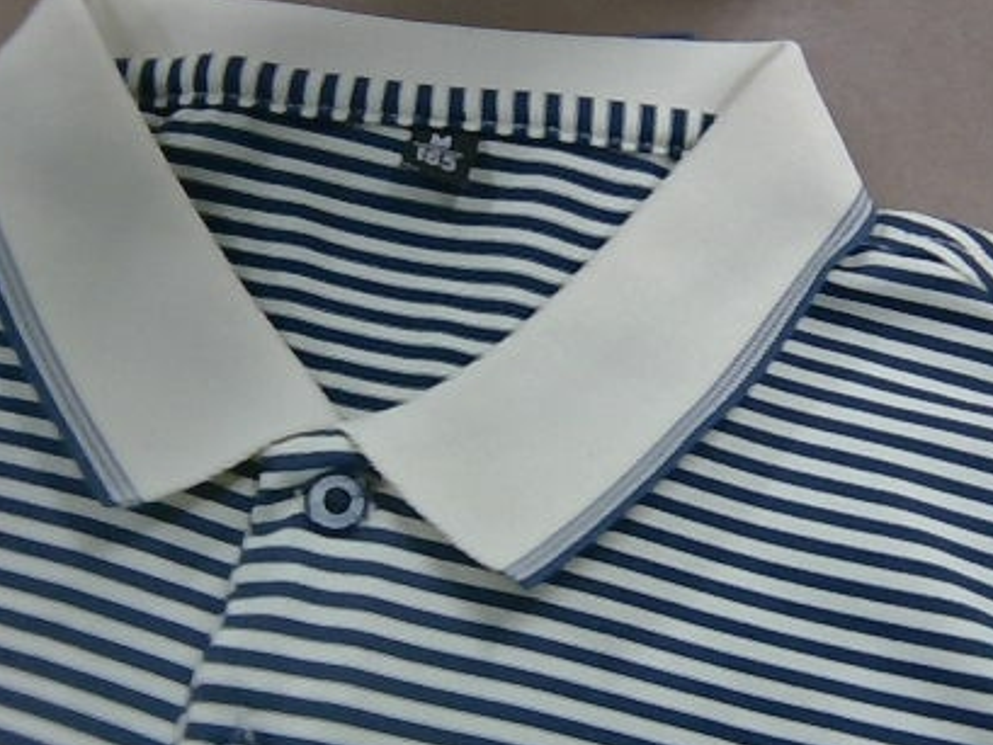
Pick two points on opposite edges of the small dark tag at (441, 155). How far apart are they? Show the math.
Actual size ~ 1.4 cm
Endpoints: (403, 146), (471, 163)
Size in pixels = sqrt((471 - 403)**2 + (163 - 146)**2) = 70 px
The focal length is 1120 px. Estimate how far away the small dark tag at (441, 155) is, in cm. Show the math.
Distance = focal length * actual size / size in pixels = 1120 * 1.4 / 70 = 22.4 cm
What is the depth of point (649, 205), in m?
0.23
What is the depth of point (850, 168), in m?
0.23
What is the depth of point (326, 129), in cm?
23.5
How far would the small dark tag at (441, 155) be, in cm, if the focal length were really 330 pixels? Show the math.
Distance = focal length * actual size / size in pixels = 330 * 1.4 / 70 = 6.6 cm
